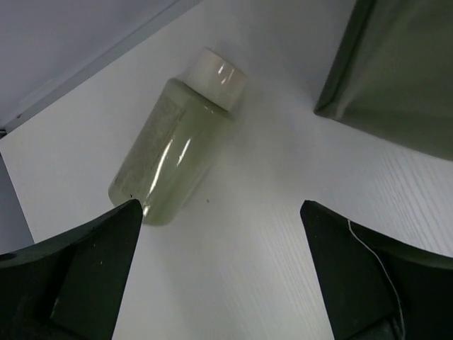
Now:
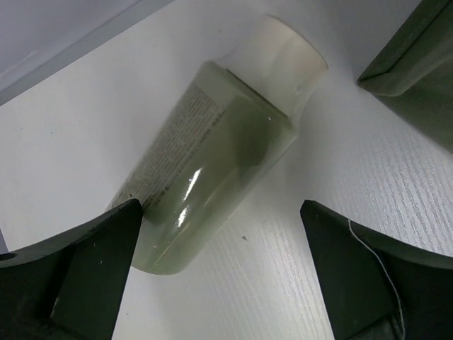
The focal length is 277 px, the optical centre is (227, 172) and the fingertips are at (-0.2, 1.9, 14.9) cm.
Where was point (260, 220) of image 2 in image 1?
[219, 187]
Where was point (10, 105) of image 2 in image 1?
[31, 121]
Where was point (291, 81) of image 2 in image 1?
[225, 88]
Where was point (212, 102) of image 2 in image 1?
[177, 105]
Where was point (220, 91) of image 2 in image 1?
[180, 97]
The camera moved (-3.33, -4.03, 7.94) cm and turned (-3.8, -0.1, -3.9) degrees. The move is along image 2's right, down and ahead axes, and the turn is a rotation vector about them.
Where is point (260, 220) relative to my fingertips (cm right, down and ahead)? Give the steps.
Match in image 1: (219, 187)
Lens distortion: small
With the camera's turn undone = (219, 187) rotated by (3.8, 0.1, 3.9) degrees = (219, 168)
Shift in y = 168 - 220 = -52 px
Pixels from centre = 168 - 172 = -4 px
Depth = (focal length · move down - pixels from centre · move ahead) / shift = (277 · (-4.03) - (-4) · 7.94) / (-52) = (-1116.31 - (-31.76)) / (-52) = -1084.55 / (-52) = 20.9 cm
Right of the camera = (x - centre x) · depth / focal length = (260 - 227) · 20.9 / 277 = 2.5 cm
Down from the camera = (y - centre y) · depth / focal length = (220 - 172) · 20.9 / 277 = 3.6 cm
From the fingertips = (right, down, depth) - fingertips = (2.5, 3.6, 20.9) - (-0.2, 1.9, 14.9) = (2.7, 1.7, 6.0) cm
Between the fingers? no
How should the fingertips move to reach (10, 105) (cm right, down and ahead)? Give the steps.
Match in image 1: (31, 121)
Lens distortion: small
With the camera's turn undone = (31, 121) rotated by (3.8, 0.1, 3.9) degrees = (33, 88)
Shift in x = 33 - 10 = 23 px
Pixels from centre = 33 - 227 = -194 px
Depth = (focal length · move right - pixels from centre · move ahead) / shift = (277 · (-3.33) - (-194) · 7.94) / 23 = (-922.41 - (-1540.36)) / 23 = 617.95 / 23 = 26.9 cm
Right of the camera ≈ -21.4 cm
Down from the camera ≈ -6.6 cm
From the fingertips = (right, down, depth) - fingertips = (-21.4, -6.6, 26.9) - (-0.2, 1.9, 14.9) = (-21.2, -8.5, 12.0) cm
Between the fingers? no
